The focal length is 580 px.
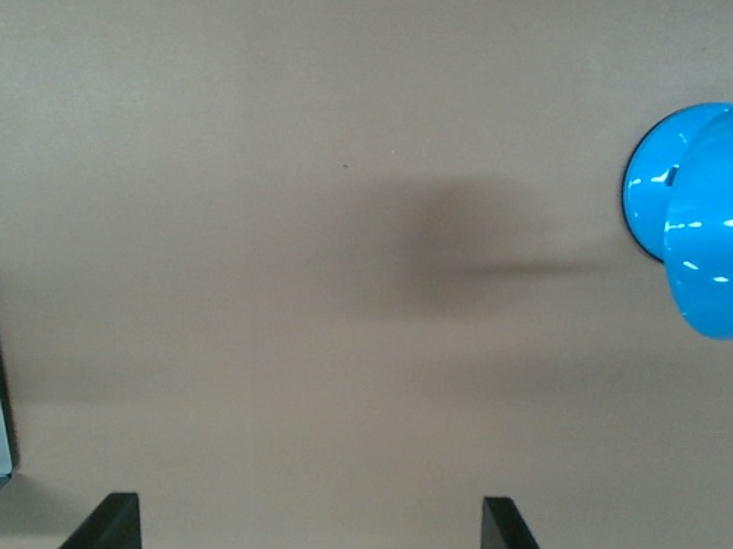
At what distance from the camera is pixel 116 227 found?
51.0cm

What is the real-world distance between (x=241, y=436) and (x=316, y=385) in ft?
0.295

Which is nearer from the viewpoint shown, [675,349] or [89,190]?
[89,190]

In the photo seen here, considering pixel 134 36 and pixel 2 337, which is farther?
pixel 2 337

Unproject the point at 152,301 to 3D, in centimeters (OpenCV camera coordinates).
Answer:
(-19.4, 2.5, 52.3)

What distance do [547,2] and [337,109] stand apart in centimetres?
19.1

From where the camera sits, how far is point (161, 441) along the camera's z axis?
0.548 m

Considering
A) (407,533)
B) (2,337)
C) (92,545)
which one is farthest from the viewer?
(407,533)

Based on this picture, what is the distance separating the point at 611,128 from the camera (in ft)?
1.655

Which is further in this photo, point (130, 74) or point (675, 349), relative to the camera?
point (675, 349)

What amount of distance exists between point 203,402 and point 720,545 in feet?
1.763

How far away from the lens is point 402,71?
492mm

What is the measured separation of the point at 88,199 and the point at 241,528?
1.139 feet

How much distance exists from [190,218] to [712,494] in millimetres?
569

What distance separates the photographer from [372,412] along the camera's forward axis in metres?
0.548

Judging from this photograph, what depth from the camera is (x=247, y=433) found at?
54.9 cm

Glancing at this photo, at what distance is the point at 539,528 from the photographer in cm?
57.6

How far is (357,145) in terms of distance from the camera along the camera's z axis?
502 mm

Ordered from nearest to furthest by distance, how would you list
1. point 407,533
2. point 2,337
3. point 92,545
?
point 92,545 < point 2,337 < point 407,533

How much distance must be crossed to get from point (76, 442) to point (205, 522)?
0.148 metres

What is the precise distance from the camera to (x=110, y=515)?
131mm

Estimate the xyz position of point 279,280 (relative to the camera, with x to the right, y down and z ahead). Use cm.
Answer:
(-7.8, 0.6, 52.2)

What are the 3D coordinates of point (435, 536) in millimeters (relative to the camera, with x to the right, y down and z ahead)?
(69, 263, 574)
